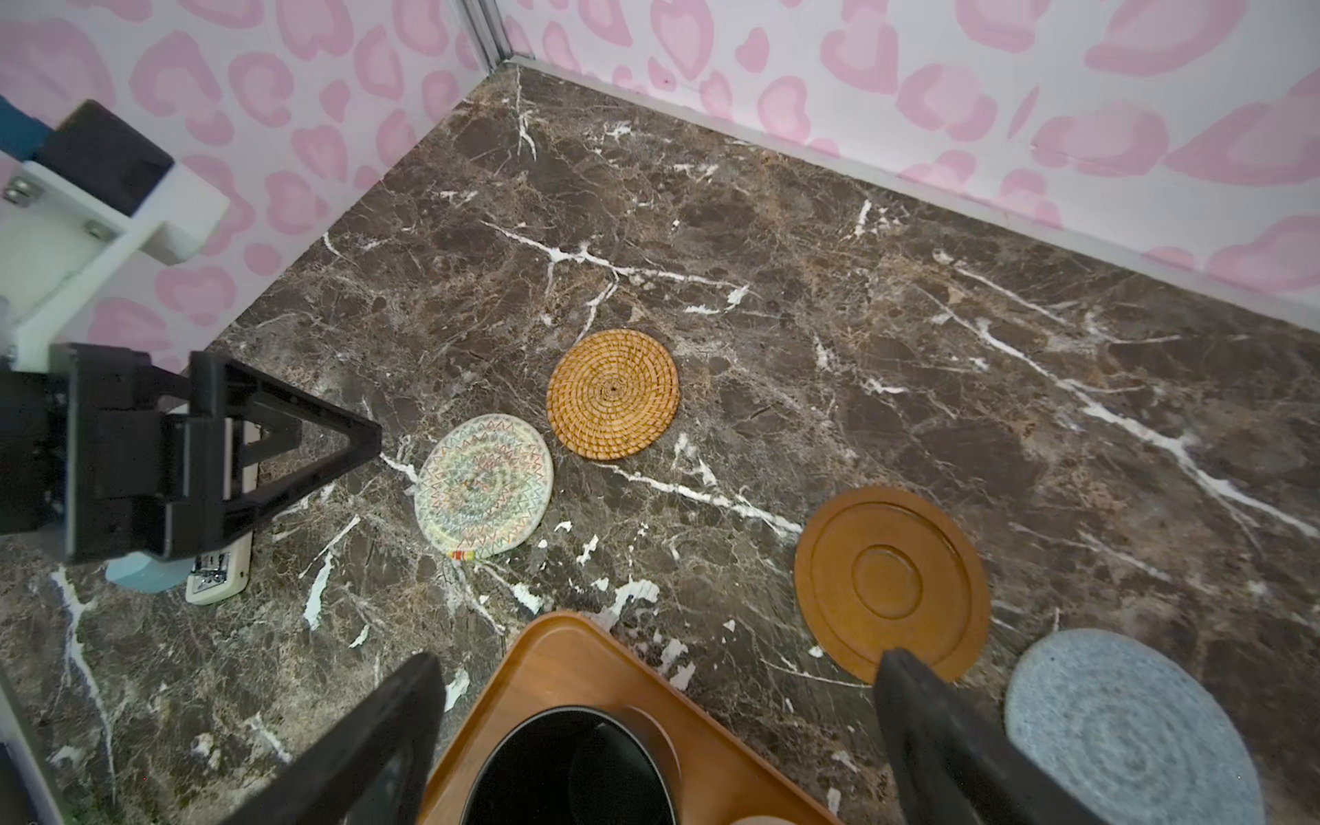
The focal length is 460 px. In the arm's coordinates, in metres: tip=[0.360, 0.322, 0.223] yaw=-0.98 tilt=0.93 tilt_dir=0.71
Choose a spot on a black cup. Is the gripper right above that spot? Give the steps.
Black cup: pixel (573, 767)
Spot straight below the gripper: (707, 667)
Error right in the image ≈ -0.078 m
Error up in the image ≈ -0.049 m
Image right, in the arm's axes = (cos(yaw), sin(yaw)) = (cos(-0.98), sin(-0.98)) = (0.557, -0.830)
Image up, in the arm's axes = (-sin(yaw), cos(yaw)) = (0.830, 0.557)
Move = error right × image right + error up × image up = -0.078 × (0.557, -0.830) + (-0.049) × (0.830, 0.557) = (-0.084, 0.037) m
New position = tip + move = (0.360, 0.322) + (-0.084, 0.037) = (0.276, 0.359) m
Length of the move = √((-0.084)² + 0.037²) = 0.092 m
Lined up (within 0.02 m)? 0.092 ≥ 0.02, so no
